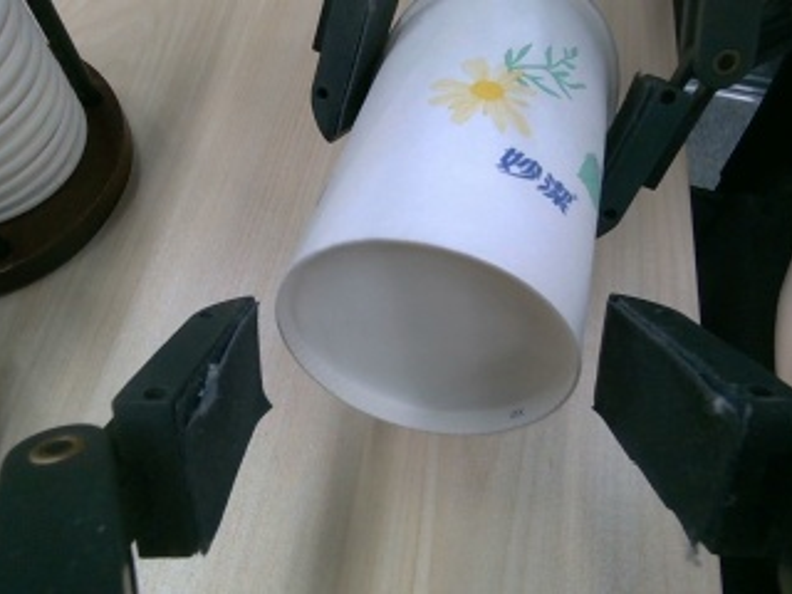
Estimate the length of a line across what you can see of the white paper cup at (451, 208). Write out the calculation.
True size ≈ 4.8 cm
Endpoints: (326, 192), (596, 227)
Size in the image = √((596 − 326)² + (227 − 192)²) = 272 px
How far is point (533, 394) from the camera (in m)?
0.097
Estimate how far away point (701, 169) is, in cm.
113.2
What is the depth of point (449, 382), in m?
0.103
